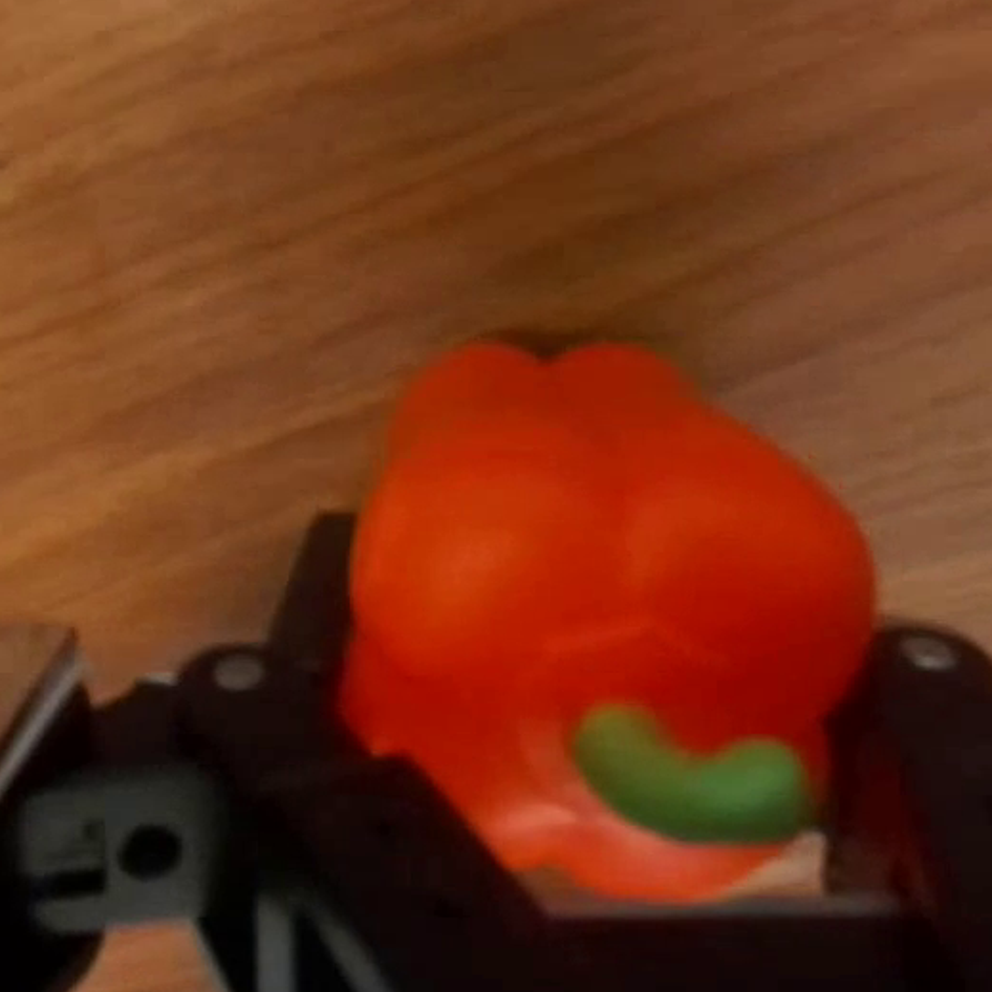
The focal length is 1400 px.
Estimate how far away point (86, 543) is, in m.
0.196
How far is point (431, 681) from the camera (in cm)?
12.6
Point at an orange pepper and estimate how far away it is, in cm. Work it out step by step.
Location: (606, 570)
Opposite edges: (357, 542), (843, 689)
Apparent span = sqrt((843 - 357)^2 + (689 - 542)^2) = 508 px
Actual span ≈ 4.6 cm
Depth = focal length * actual span / apparent span = 1400 * 4.6 / 508 = 12.7 cm
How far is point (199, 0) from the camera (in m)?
0.165
